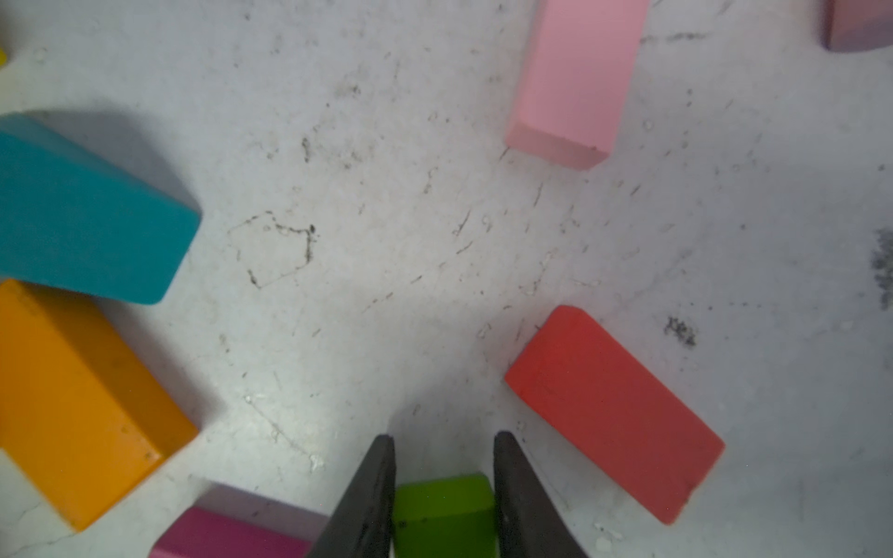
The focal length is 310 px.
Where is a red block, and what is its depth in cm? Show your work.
Location: (578, 378)
Opposite edges: (582, 451), (651, 374)
Apparent span = sqrt((651 - 582)^2 + (451 - 374)^2) = 103 px
Real span ≈ 2.9 cm
Distance from the camera = focal length * real span / apparent span = 310 * 2.9 / 103 = 8.7 cm
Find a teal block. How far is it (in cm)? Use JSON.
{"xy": [97, 235], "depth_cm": 8.1}
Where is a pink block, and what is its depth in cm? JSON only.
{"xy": [587, 33], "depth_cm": 8.9}
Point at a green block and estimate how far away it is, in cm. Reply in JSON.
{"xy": [444, 520], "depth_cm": 8.5}
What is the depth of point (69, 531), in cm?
9.2
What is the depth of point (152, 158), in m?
0.094
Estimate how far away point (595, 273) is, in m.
0.105
